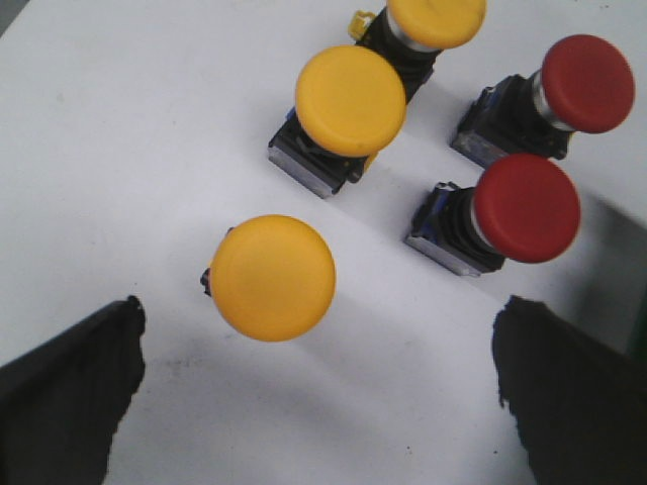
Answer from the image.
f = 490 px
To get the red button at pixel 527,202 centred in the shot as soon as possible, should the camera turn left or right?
Right
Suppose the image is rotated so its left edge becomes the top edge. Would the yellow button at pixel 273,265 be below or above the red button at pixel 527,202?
Above
